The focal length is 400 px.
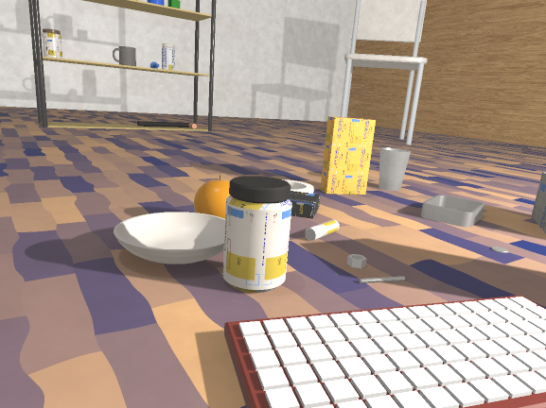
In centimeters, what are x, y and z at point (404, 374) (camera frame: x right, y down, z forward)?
(8.7, 11.3, 26.4)

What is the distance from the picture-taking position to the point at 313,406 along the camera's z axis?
0.231 meters

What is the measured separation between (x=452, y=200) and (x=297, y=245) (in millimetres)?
417

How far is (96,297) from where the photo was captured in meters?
0.363

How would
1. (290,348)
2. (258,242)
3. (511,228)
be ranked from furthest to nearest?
(511,228) > (258,242) > (290,348)

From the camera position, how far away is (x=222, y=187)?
55.8 centimetres

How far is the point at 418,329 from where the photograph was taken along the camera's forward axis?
318mm

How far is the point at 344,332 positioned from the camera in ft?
1.000

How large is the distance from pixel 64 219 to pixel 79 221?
22 mm

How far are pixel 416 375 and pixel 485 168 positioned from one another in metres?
1.412

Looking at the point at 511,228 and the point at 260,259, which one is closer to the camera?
the point at 260,259

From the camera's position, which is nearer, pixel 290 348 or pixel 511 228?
pixel 290 348

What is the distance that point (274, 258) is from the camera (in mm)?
386

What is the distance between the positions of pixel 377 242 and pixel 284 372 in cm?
34.6

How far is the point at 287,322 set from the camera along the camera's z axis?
0.317 meters

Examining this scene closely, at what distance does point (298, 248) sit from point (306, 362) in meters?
0.258

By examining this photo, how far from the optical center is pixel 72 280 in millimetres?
391

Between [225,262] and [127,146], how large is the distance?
3.446 feet

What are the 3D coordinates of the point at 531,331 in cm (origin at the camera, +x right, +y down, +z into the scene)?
(21.2, 10.5, 32.7)

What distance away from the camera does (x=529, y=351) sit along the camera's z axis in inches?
11.71

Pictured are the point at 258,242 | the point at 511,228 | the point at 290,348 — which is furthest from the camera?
the point at 511,228

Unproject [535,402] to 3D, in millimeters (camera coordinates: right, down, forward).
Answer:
(164, 125, 248)
